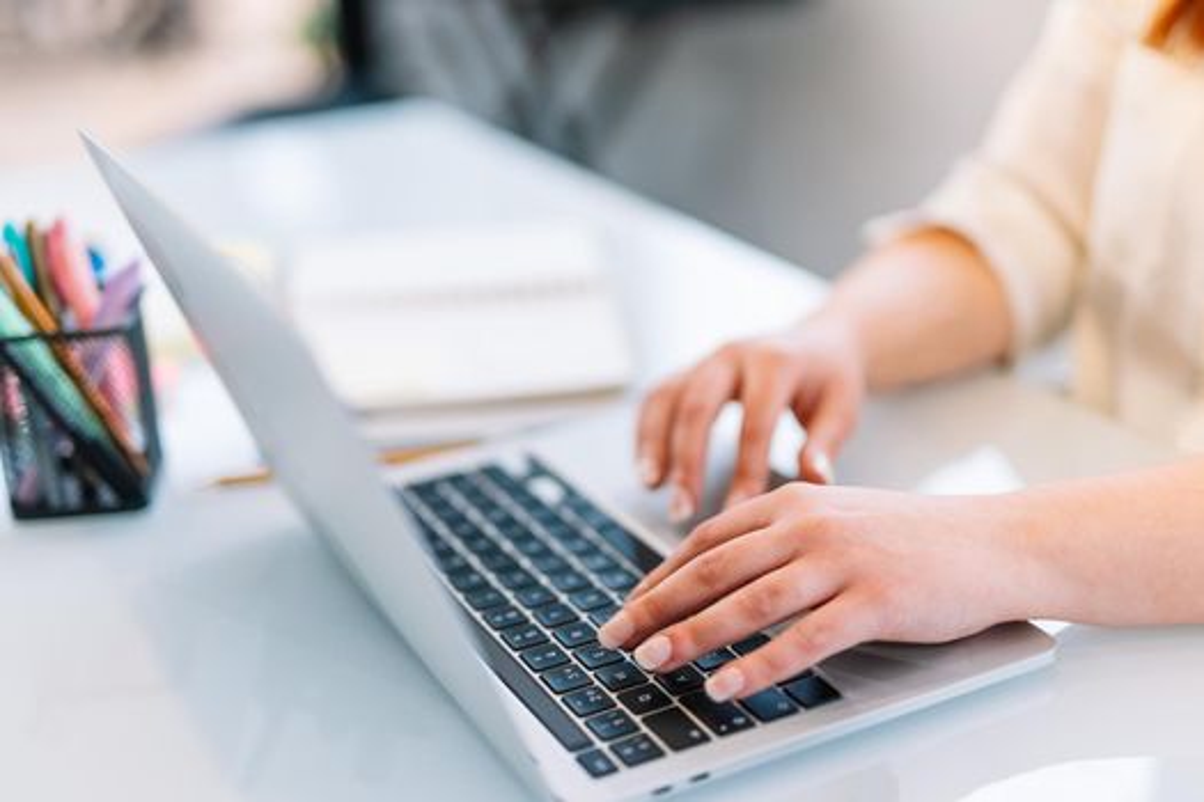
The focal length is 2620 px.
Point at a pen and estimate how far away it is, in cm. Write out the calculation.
Location: (379, 459)
Endpoints: (212, 484), (475, 443)
Size in the image = √((475 - 212)² + (484 - 443)²) = 266 px
True size ≈ 13.4 cm
Depth = focal length × true size / size in the image = 2620 × 13.4 / 266 = 132.0 cm
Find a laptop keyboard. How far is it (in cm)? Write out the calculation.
Location: (560, 610)
Endpoints: (423, 482), (712, 738)
Size in the image = √((712 - 423)² + (738 - 482)²) = 386 px
True size ≈ 16.3 cm
Depth = focal length × true size / size in the image = 2620 × 16.3 / 386 = 110.6 cm
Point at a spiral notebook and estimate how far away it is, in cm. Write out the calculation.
Location: (459, 317)
Endpoints: (290, 312), (620, 321)
Size in the image = √((620 - 290)² + (321 - 312)²) = 330 px
True size ≈ 18.3 cm
Depth = focal length × true size / size in the image = 2620 × 18.3 / 330 = 145.3 cm
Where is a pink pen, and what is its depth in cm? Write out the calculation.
Location: (72, 276)
Endpoints: (56, 221), (90, 326)
Size in the image = √((90 - 56)² + (326 - 221)²) = 110 px
True size ≈ 5.1 cm
Depth = focal length × true size / size in the image = 2620 × 5.1 / 110 = 121.5 cm
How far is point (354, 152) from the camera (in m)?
1.842
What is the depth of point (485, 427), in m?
1.338
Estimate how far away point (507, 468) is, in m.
1.242
